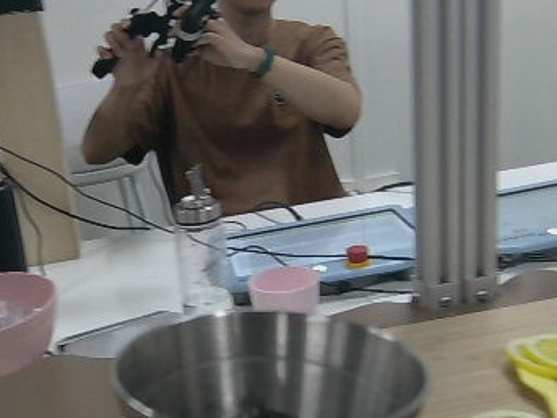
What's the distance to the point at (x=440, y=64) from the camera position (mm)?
about 602 millimeters
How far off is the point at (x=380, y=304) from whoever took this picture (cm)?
about 67.3 centimeters
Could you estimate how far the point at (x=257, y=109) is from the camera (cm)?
about 160.3 centimeters
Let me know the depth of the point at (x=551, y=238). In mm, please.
about 1008 millimeters
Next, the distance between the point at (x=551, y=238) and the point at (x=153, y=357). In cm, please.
about 92.6 centimeters
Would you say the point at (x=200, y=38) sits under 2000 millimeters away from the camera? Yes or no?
yes
